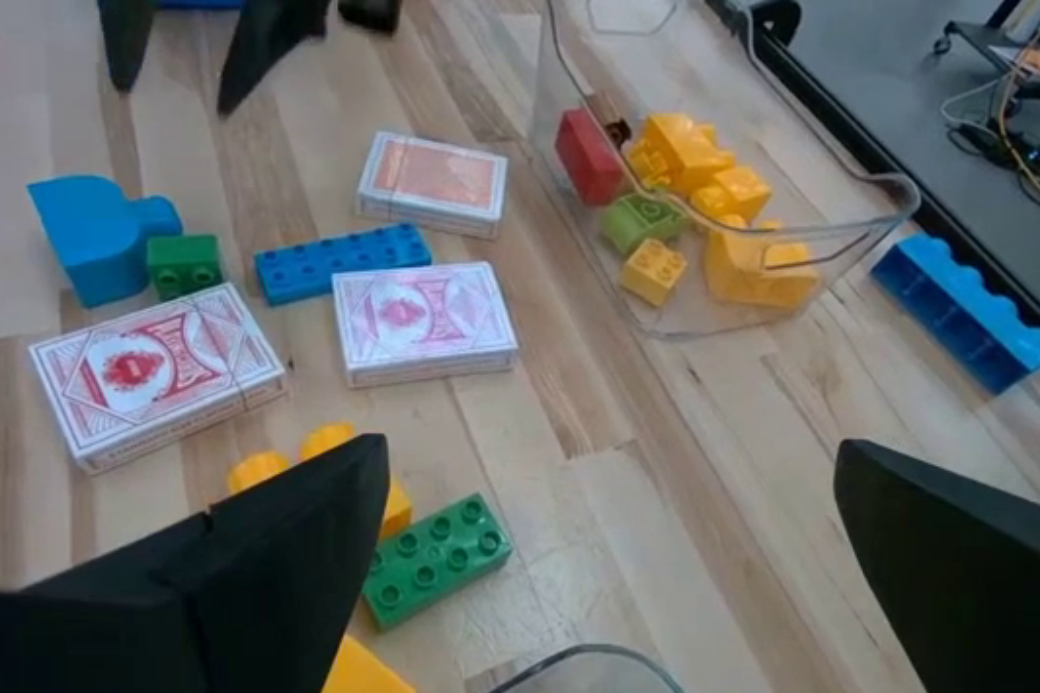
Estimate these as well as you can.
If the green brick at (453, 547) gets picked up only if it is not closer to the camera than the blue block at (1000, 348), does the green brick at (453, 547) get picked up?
no

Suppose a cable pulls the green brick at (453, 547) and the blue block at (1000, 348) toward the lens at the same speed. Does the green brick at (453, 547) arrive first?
yes

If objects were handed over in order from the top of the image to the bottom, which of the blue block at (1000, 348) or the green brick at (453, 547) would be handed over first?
the blue block

